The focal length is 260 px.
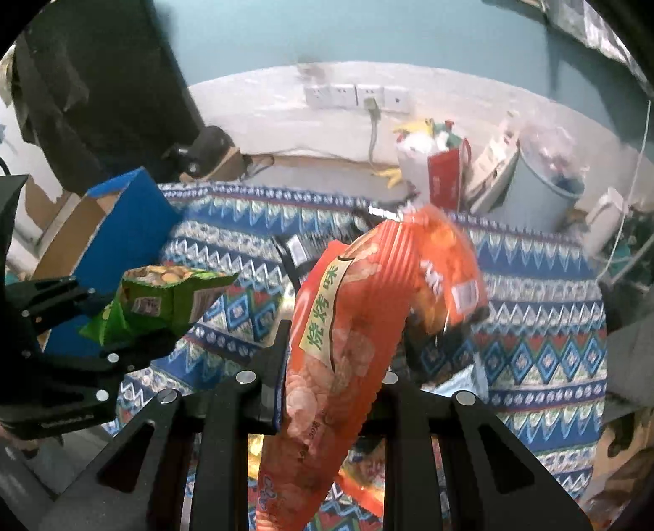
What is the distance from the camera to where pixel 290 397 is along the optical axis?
73 mm

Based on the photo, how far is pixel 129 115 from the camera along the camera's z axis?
0.569m

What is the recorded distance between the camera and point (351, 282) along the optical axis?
7.5 centimetres

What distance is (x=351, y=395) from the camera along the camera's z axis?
0.219 ft

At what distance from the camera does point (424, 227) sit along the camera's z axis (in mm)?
219

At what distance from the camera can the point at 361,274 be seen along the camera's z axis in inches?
2.93

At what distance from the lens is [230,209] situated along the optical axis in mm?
346

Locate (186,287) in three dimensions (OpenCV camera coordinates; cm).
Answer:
(-7.5, 1.2, 12.4)

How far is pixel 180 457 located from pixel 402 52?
83.0cm

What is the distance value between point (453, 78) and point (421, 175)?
1.063ft

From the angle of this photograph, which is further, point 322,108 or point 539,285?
point 322,108

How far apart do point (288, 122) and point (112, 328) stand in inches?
35.89

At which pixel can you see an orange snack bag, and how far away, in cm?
(349, 328), 7.1 cm

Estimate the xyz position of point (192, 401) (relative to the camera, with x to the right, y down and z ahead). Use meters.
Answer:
(-0.043, 0.044, 0.068)

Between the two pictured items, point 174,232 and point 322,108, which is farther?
point 322,108

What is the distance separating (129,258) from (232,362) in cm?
20.4

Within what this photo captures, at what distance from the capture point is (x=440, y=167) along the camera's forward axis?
580 millimetres

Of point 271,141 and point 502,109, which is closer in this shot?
point 502,109
